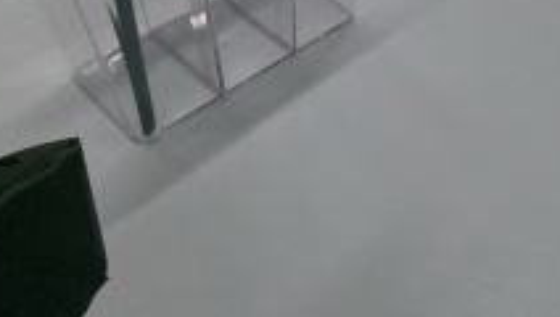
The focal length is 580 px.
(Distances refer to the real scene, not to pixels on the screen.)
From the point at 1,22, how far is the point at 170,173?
131 mm

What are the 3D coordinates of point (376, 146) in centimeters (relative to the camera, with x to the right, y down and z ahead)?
(4.1, -0.5, 24.1)

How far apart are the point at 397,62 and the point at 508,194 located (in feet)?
0.284

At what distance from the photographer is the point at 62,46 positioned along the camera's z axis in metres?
0.247

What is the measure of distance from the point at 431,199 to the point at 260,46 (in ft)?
0.326

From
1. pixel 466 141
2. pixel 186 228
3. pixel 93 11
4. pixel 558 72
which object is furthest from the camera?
pixel 558 72

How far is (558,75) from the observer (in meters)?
0.264

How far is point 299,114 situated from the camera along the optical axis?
25.5 centimetres

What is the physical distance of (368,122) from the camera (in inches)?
9.84

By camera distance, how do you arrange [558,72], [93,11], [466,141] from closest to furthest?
[93,11], [466,141], [558,72]

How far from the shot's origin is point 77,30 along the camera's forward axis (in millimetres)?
214

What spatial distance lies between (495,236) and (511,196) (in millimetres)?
21

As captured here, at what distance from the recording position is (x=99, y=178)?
23.7cm

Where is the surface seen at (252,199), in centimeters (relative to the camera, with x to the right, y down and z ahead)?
(-1.0, 1.6, 22.7)

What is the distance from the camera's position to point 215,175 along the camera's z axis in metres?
0.236

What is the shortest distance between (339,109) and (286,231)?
66mm

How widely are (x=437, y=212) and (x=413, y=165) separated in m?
0.025

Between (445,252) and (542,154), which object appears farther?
(542,154)

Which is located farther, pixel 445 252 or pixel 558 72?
pixel 558 72

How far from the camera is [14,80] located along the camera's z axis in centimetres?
27.5

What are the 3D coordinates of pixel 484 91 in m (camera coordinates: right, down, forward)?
(0.095, -0.031, 0.259)

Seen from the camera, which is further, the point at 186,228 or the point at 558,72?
the point at 558,72

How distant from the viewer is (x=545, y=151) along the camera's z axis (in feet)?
0.772
